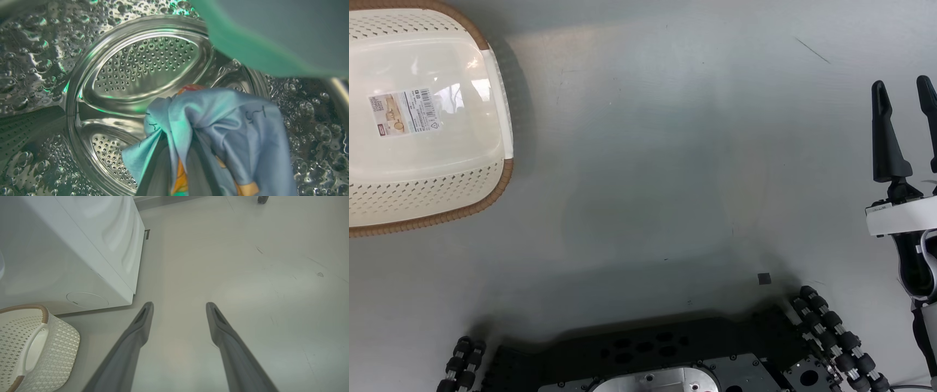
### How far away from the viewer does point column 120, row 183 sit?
Estimated at 379 mm.

